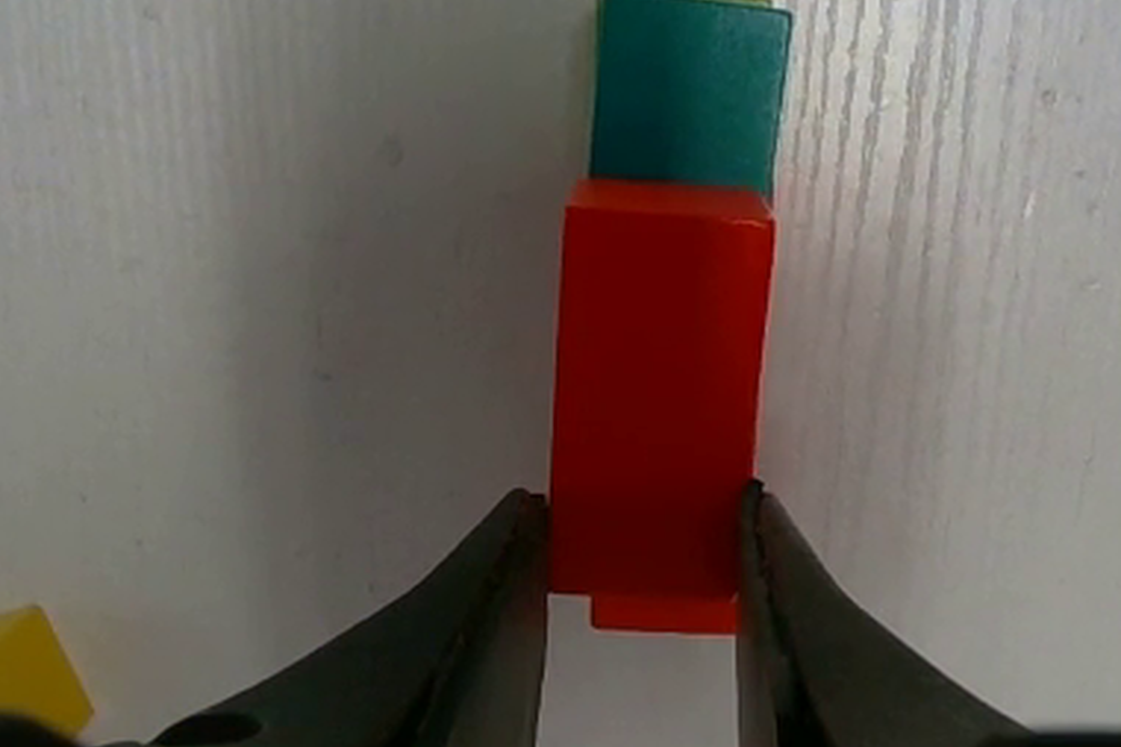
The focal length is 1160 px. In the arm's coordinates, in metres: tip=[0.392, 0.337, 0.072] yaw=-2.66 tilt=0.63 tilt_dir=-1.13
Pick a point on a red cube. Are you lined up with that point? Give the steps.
Red cube: pixel (666, 257)
Spot straight below the gripper: (646, 519)
Error right in the picture ≈ 0.002 m
Error up in the picture ≈ 0.035 m
Picture right, in the arm's axes = (cos(yaw), sin(yaw)) = (cos(-2.66), sin(-2.66)) = (-0.886, -0.463)
Picture up, in the arm's axes = (-sin(yaw), cos(yaw)) = (0.463, -0.886)
Move = error right * picture right + error up * picture up = 0.002 * (-0.886, -0.463) + 0.035 * (0.463, -0.886) = (0.014, -0.032) m
Goal = tip + move = (0.392, 0.337) + (0.014, -0.032) = (0.406, 0.305) m
Length of the move = sqrt(0.014^2 + (-0.032)^2) = 0.035 m
Lined up (within 0.02 m)? 0.035 >= 0.02, so no
